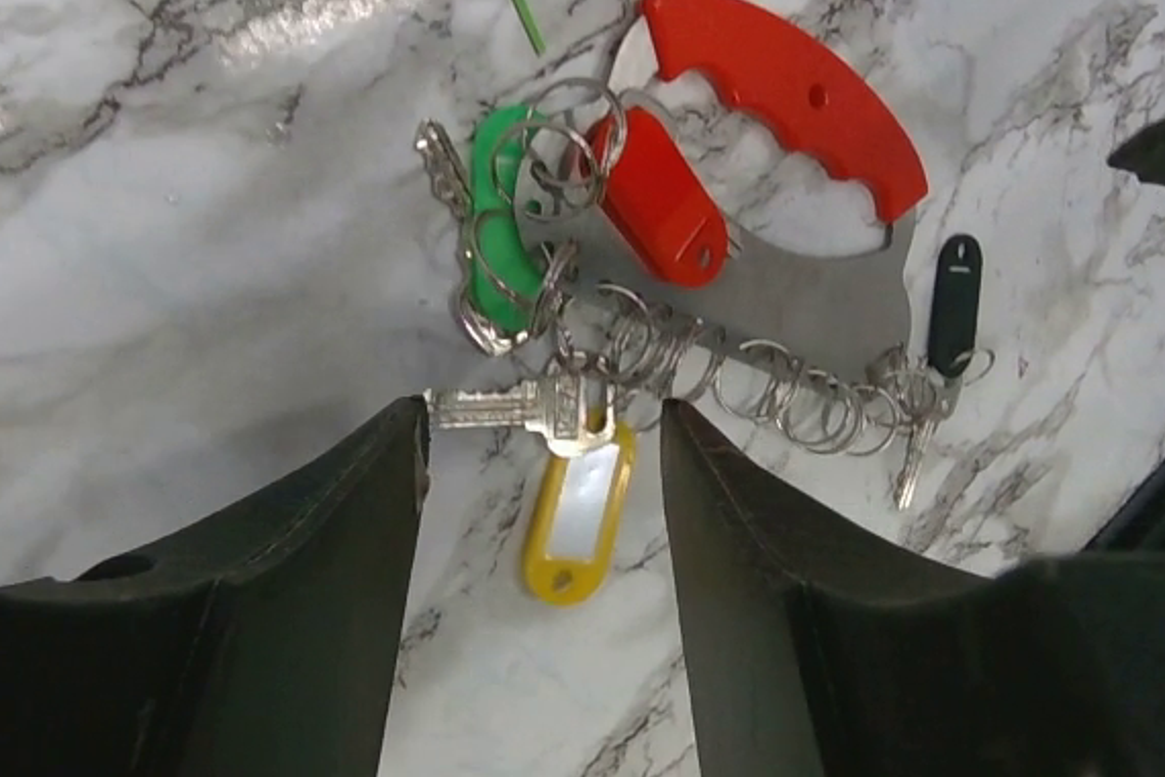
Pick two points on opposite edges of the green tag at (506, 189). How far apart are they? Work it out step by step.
True size ≈ 4.9 cm
Edge pixels: (506, 109), (506, 332)
Size in pixels = 332 - 109 = 223 px
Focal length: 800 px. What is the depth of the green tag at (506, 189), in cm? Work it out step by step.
Depth = focal length × true size / size in pixels = 800 × 4.9 / 223 = 17.6 cm
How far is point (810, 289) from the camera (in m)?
0.233
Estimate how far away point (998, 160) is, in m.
0.273
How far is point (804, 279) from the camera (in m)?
0.232
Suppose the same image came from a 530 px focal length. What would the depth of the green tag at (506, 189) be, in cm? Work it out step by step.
Depth = focal length × true size / size in pixels = 530 × 4.9 / 223 = 11.6 cm
